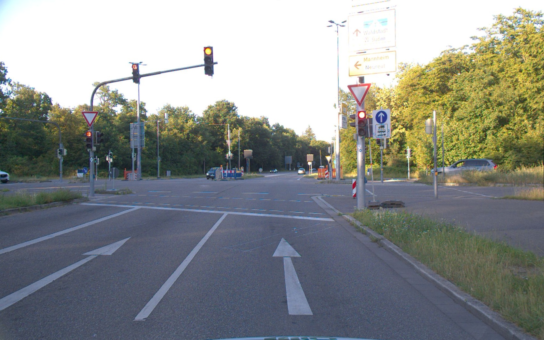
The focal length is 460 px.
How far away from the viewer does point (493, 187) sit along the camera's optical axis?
24014 mm

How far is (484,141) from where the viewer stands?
4919 cm

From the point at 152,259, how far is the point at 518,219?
29.5ft

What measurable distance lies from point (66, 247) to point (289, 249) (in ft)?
13.5

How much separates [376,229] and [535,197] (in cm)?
1034

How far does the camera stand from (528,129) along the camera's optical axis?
46429 millimetres

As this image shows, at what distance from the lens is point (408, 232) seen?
29.1ft

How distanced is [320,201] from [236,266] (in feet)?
38.6

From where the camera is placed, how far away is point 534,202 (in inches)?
618

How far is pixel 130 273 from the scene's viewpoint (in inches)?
254

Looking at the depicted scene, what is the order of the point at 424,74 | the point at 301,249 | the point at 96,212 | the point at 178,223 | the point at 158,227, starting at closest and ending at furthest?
1. the point at 301,249
2. the point at 158,227
3. the point at 178,223
4. the point at 96,212
5. the point at 424,74

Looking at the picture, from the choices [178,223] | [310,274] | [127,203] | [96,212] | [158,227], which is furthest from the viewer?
[127,203]

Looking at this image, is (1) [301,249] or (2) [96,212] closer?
(1) [301,249]

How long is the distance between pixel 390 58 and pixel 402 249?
810 centimetres

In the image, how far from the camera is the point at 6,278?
6097mm

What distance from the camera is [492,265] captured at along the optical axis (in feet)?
19.5

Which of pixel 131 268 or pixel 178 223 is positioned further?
pixel 178 223

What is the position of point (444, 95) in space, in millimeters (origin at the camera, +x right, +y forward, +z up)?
(21561, 58568, 8796)

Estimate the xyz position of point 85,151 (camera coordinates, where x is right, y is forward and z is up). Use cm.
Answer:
(-3151, 7547, 247)

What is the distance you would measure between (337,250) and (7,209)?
10845 mm

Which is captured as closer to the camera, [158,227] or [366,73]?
[158,227]

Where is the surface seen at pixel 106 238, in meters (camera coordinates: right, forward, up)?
(-3.47, 9.36, -1.40)

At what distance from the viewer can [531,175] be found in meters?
25.9
